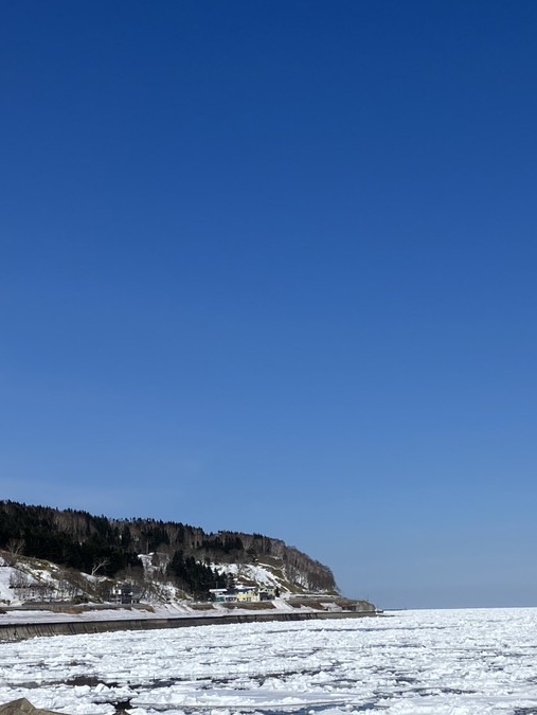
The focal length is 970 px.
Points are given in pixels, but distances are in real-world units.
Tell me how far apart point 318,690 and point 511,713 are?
6247mm

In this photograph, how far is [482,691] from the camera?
2068cm

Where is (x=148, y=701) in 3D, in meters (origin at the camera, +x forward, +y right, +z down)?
(20.50, -2.57, 7.49)

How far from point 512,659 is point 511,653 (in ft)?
12.1

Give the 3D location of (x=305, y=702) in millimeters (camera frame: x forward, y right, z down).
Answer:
(19600, 775, 7254)

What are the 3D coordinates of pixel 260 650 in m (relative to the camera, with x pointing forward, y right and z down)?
(37.68, -0.32, 11.79)

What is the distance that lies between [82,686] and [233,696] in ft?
14.4

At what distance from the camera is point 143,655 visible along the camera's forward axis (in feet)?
116

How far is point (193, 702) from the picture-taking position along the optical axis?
20.1m

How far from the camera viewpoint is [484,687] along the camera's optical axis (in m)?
21.4

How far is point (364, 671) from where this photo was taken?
27174 millimetres

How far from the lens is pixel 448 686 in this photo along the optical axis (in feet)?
71.5

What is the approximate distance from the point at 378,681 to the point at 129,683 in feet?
21.0

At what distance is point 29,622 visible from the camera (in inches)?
2270

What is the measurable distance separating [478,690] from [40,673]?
12952 millimetres

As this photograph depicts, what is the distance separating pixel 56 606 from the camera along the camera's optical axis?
7591cm

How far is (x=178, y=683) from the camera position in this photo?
24532 millimetres
